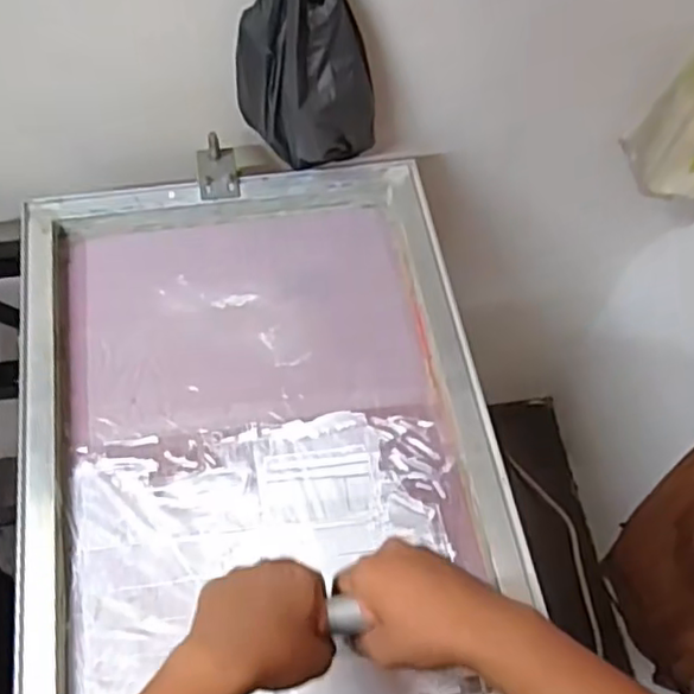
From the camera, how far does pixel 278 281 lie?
0.884 metres

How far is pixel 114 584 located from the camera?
0.661 m

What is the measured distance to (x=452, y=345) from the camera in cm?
81.8

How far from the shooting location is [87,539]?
2.254 ft

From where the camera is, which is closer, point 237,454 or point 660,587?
point 237,454

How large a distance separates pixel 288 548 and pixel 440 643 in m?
0.243

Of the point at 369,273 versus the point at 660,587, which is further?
the point at 660,587

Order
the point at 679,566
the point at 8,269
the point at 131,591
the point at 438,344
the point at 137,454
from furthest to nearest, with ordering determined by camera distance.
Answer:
the point at 679,566 > the point at 8,269 > the point at 438,344 > the point at 137,454 > the point at 131,591

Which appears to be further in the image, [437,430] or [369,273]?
[369,273]

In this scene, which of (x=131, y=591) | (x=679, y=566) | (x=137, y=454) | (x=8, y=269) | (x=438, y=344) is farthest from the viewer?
(x=679, y=566)

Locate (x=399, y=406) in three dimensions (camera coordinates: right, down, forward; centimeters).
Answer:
(5.2, 6.6, 79.6)

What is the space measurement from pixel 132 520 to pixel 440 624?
348 millimetres

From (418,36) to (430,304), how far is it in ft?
1.503

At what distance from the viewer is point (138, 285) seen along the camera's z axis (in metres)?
0.872

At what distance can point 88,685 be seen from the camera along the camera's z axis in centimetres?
60.5

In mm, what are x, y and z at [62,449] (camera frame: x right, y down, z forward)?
(-286, 103, 730)

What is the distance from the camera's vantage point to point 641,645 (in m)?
1.298

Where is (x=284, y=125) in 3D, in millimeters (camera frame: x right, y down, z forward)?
(-75, -241, 914)

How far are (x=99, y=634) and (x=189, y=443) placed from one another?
0.210 meters

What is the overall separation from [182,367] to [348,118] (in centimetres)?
34.3

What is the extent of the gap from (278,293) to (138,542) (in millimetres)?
329

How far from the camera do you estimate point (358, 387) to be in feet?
2.654

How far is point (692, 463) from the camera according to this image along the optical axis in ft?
3.813
